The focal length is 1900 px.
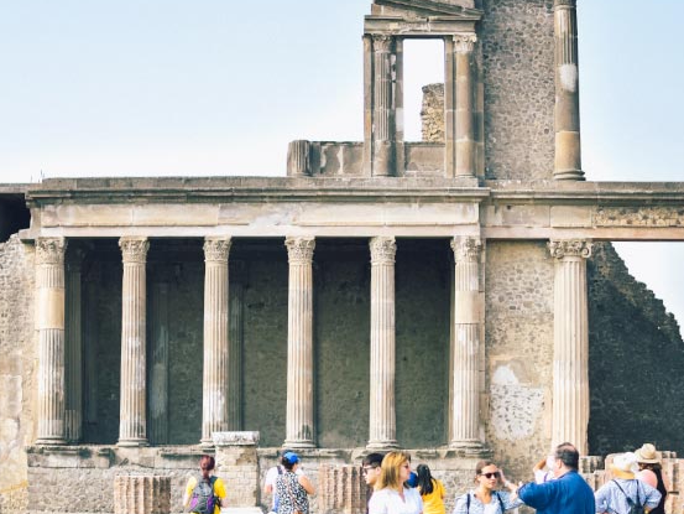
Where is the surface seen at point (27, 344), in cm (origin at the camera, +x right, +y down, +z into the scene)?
(-616, 172, 3702)

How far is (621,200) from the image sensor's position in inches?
1417

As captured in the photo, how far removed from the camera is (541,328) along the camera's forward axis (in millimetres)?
36305

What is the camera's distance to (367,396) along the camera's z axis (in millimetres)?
39048

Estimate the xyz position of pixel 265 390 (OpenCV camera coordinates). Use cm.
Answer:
(-158, 275, 3908)

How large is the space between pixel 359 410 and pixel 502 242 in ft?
16.7

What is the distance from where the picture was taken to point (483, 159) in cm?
3712

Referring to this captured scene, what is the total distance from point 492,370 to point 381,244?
3.21 meters

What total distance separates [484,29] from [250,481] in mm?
12738

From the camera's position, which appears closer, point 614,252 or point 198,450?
point 198,450

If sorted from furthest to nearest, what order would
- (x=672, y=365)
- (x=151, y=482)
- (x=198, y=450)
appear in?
(x=672, y=365) → (x=198, y=450) → (x=151, y=482)

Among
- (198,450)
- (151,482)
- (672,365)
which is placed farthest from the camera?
(672,365)

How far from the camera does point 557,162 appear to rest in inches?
1458

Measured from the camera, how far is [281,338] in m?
39.1

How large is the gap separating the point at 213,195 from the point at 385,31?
183 inches

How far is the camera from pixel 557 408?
117 ft

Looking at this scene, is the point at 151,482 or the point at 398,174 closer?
the point at 151,482

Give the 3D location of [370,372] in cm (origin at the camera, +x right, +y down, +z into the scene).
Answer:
(56, 226, 3728)

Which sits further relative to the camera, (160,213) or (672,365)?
(672,365)

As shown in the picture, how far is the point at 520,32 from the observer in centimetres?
3770

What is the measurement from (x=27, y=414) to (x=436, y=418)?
8289 millimetres

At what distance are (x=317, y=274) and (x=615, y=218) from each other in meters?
6.74

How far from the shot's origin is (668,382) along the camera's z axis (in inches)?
1702
